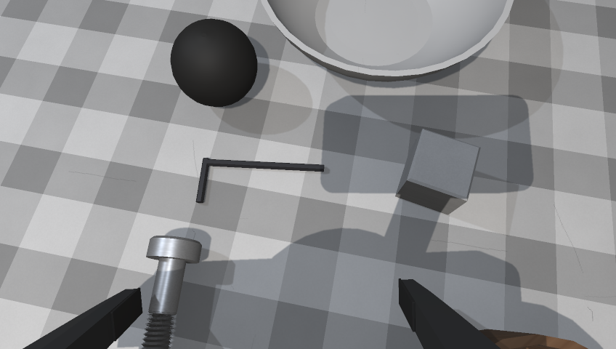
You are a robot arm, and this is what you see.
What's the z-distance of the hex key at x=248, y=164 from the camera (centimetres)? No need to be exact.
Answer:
About 19 cm
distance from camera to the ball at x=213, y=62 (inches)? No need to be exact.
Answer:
About 7 in
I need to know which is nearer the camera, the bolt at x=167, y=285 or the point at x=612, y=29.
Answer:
The bolt at x=167, y=285
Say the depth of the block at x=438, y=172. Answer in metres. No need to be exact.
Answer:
About 0.17 m
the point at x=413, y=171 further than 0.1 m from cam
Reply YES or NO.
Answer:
YES
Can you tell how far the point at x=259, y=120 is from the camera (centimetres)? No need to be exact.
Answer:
About 20 cm
